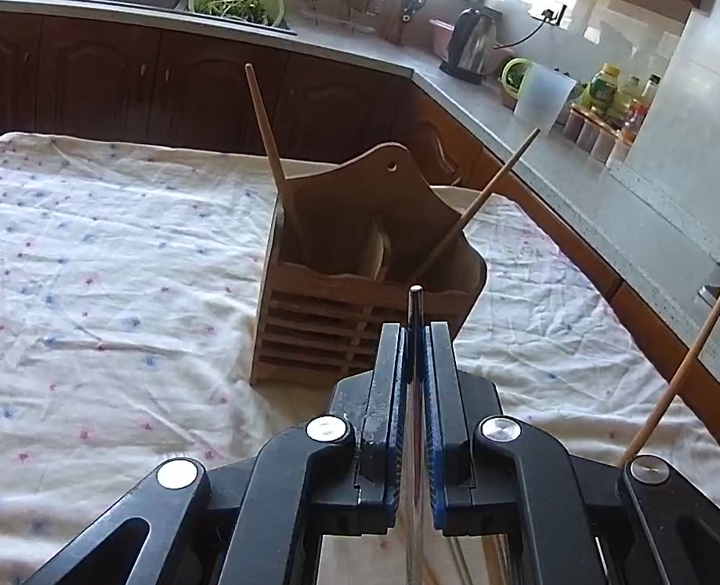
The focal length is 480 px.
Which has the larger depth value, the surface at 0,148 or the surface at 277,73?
surface at 277,73

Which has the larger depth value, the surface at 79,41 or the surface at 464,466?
surface at 79,41

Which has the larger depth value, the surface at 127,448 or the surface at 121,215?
surface at 121,215

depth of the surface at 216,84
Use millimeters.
1180

